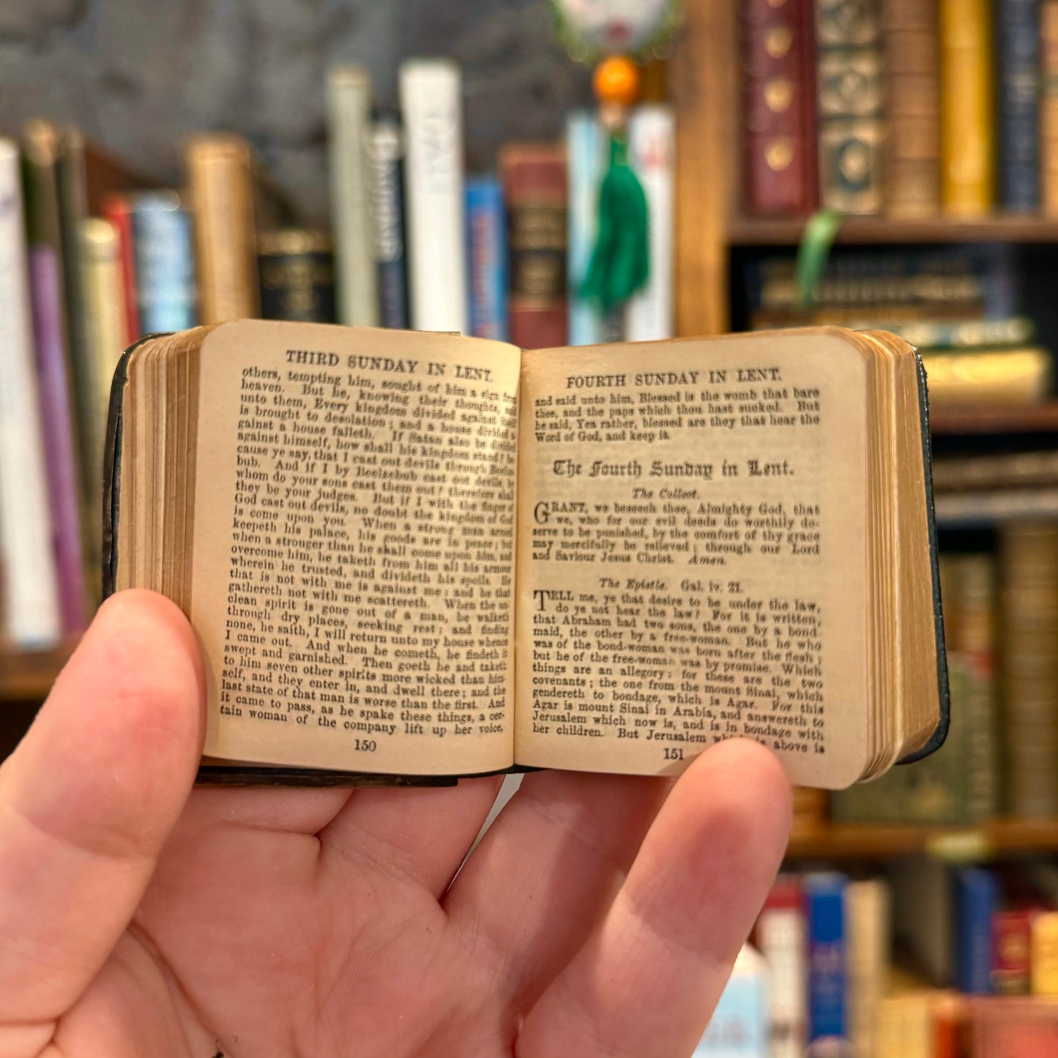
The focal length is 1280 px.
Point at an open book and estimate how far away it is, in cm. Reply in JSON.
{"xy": [537, 549], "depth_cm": 15.6}
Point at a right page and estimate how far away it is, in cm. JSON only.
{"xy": [693, 554], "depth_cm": 15.1}
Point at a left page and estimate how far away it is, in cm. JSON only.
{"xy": [356, 546], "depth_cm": 15.1}
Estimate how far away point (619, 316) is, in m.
0.219
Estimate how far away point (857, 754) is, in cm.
14.6
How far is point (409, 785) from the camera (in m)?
0.155
